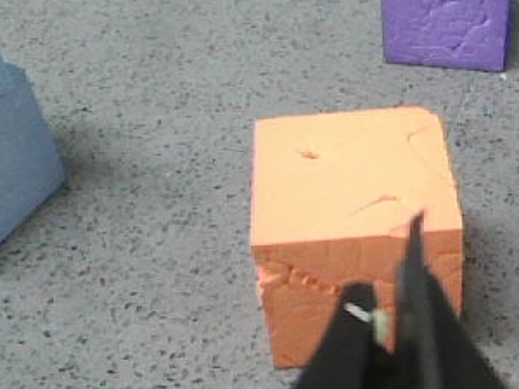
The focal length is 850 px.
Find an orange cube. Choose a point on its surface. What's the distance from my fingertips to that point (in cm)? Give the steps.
Where the fingertips would meet: at (399, 345), depth ≈ 11.7 cm
Orange cube: at (341, 182), depth ≈ 26.6 cm
Forward = object depth − fingertip depth = 26.6 − 11.7 = 14.9 cm
Right of the fingertips ≈ -1.4 cm
Down from the fingertips ≈ -1.0 cm
Straight-line distance = √(forward² + right² + down²) = √(14.9² + (-1.4)² + (-1.0)²) = 15.0 cm
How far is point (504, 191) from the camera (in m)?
0.346
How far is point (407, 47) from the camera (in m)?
0.410
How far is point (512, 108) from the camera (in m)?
0.388
